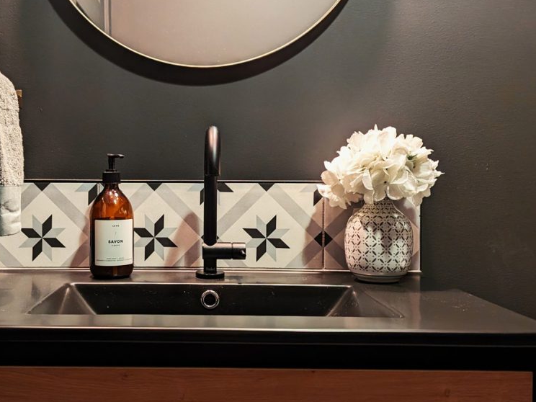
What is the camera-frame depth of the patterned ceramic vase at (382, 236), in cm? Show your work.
Edge pixels: (384, 199), (384, 282)
True span across the line of sight ~ 16.7 cm
Span in the image = 282 - 199 = 83 px
Focal length ~ 530 px
Depth = focal length * true span / span in the image = 530 * 16.7 / 83 = 106.6 cm
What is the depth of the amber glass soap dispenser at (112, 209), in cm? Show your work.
Edge pixels: (112, 154), (111, 279)
True span across the line of sight ~ 25.2 cm
Span in the image = sqrt((112 - 111)**2 + (279 - 154)**2) = 125 px
Depth = focal length * true span / span in the image = 530 * 25.2 / 125 = 106.8 cm
